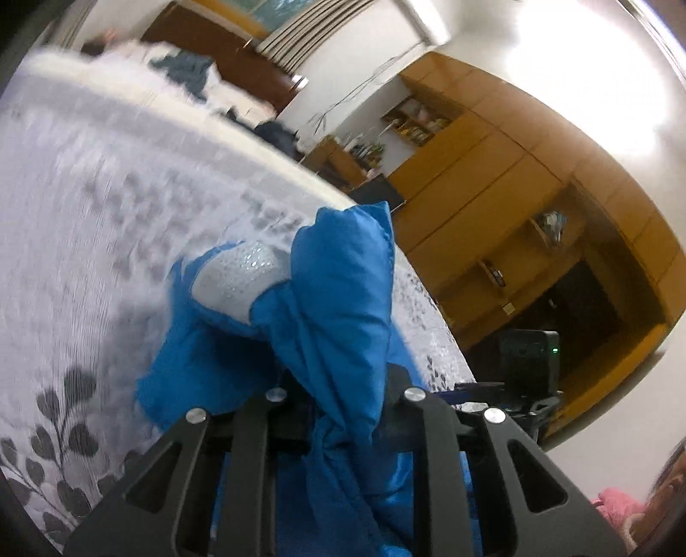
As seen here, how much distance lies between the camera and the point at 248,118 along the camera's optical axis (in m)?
1.713

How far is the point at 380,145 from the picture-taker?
9.776 feet

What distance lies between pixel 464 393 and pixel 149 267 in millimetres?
292

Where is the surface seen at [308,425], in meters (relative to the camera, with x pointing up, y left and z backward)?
(-0.044, 0.011, -0.072)

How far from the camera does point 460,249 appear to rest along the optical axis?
1698 millimetres

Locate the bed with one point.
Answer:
(85,214)

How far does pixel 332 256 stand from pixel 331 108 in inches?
125.73

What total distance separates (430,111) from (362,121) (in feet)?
2.826

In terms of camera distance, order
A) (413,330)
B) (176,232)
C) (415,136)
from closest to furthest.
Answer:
(176,232) → (413,330) → (415,136)

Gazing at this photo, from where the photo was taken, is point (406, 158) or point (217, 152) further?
point (406, 158)

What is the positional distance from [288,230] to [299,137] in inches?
110.79

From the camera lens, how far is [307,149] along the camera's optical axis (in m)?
2.872

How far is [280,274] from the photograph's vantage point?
10.5 cm

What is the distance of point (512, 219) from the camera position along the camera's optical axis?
58.68 inches

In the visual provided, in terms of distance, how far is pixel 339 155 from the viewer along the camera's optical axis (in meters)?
2.597

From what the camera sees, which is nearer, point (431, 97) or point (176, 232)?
point (176, 232)

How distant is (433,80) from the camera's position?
205.7 cm

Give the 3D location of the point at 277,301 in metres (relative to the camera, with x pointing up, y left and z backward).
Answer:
(-0.007, 0.026, -0.099)
